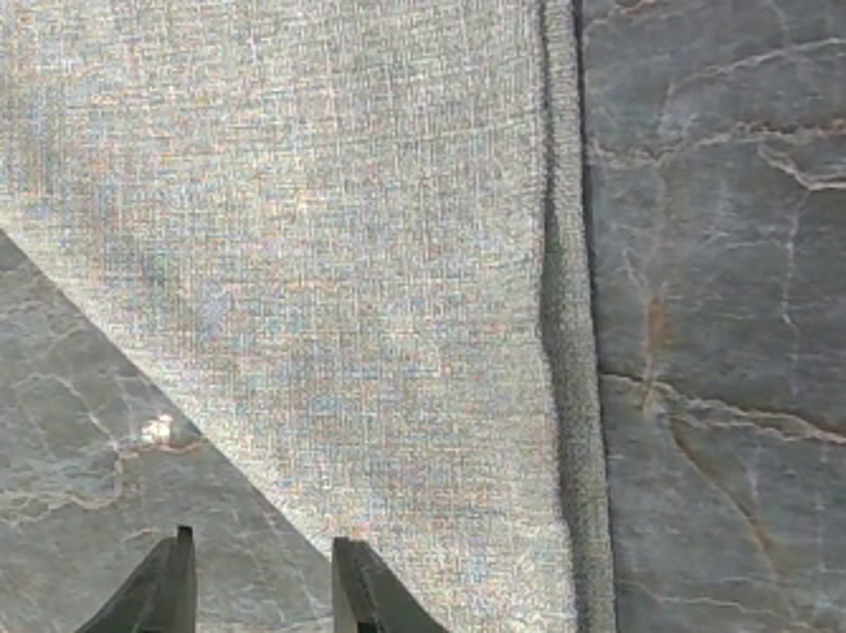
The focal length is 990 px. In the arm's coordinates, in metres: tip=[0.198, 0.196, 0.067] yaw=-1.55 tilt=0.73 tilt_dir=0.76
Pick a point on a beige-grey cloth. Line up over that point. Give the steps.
Beige-grey cloth: at (226, 54)
Where the gripper would land: (411, 445)
Gap right in the picture ≈ -0.039 m
Gap up in the picture ≈ 0.072 m
Picture right, in the arm's axes = (cos(yaw), sin(yaw)) = (cos(-1.55), sin(-1.55)) = (0.021, -1.000)
Picture up, in the arm's axes = (-sin(yaw), cos(yaw)) = (1.000, 0.021)
Move = gap right × picture right + gap up × picture up = -0.039 × (0.021, -1.000) + 0.072 × (1.000, 0.021) = (0.071, 0.041) m
Target = tip + move = (0.198, 0.196) + (0.071, 0.041) = (0.269, 0.237) m
Distance to move = √(0.071² + 0.041²) = 0.082 m
Lined up before the move (within 0.02 m)? 0.082 ≥ 0.02, so no
